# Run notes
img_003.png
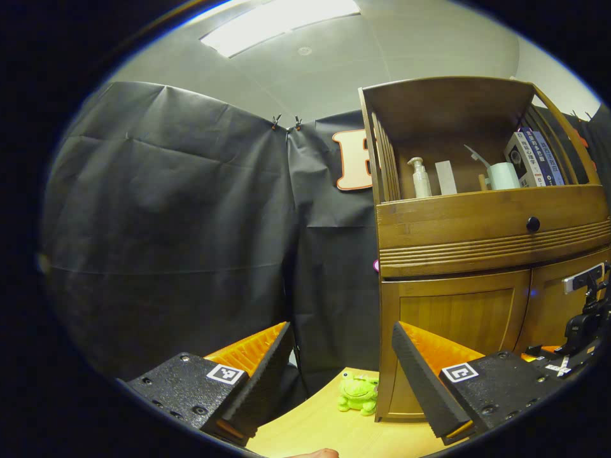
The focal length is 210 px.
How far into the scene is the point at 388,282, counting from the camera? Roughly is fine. Approx. 316 mm.
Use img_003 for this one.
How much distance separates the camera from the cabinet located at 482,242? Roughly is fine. Approx. 232 mm.
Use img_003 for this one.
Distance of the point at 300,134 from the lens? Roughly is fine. Approx. 911 mm.
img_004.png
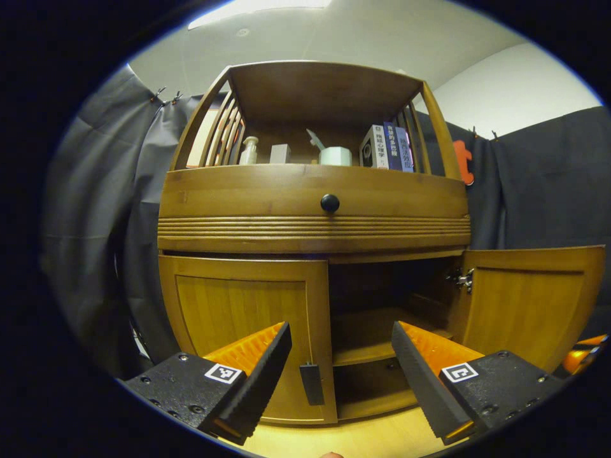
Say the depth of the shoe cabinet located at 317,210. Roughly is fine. Approx. 279 mm.
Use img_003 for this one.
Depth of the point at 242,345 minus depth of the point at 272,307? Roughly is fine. Approx. -478 mm.
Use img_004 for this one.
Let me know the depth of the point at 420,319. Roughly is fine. Approx. 412 mm.
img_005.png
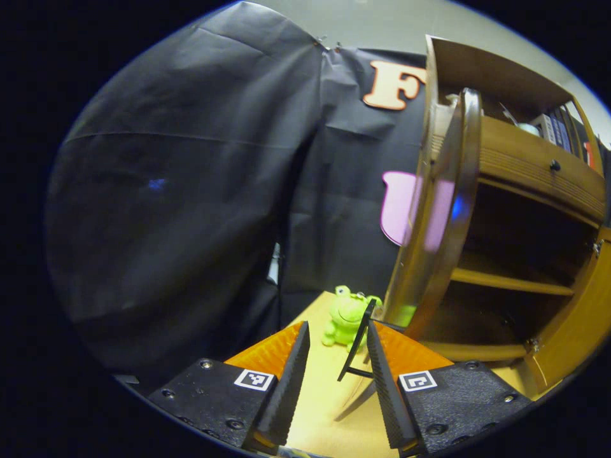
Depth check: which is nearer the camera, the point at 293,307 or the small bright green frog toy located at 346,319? The small bright green frog toy located at 346,319.
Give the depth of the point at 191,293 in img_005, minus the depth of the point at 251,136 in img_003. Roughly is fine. -228 mm.
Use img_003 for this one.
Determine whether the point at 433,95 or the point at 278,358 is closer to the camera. The point at 278,358.
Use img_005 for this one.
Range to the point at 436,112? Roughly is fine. Approx. 278 mm.
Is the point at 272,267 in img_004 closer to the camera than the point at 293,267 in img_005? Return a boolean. True
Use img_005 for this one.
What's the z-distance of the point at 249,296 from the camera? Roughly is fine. Approx. 698 mm.
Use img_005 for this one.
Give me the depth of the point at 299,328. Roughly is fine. Approx. 123 mm.
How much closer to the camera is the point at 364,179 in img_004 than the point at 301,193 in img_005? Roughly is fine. 437 mm.
